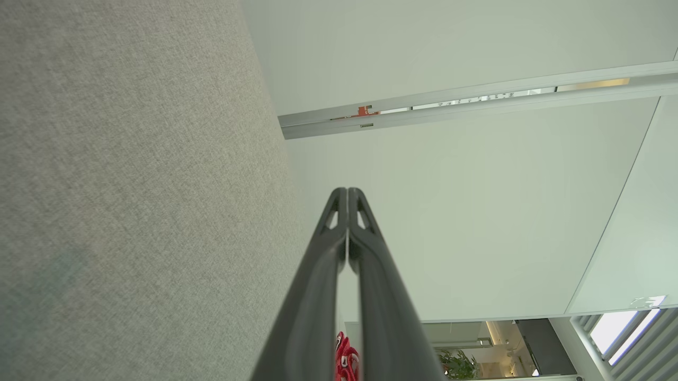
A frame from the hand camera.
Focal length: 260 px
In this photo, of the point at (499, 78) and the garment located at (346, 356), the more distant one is the point at (499, 78).
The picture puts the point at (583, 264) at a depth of 35.8 inches.
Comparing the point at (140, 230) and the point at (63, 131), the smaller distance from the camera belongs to the point at (63, 131).
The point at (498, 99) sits 25.2 inches from the camera.
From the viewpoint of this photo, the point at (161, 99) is 7.1 inches away.
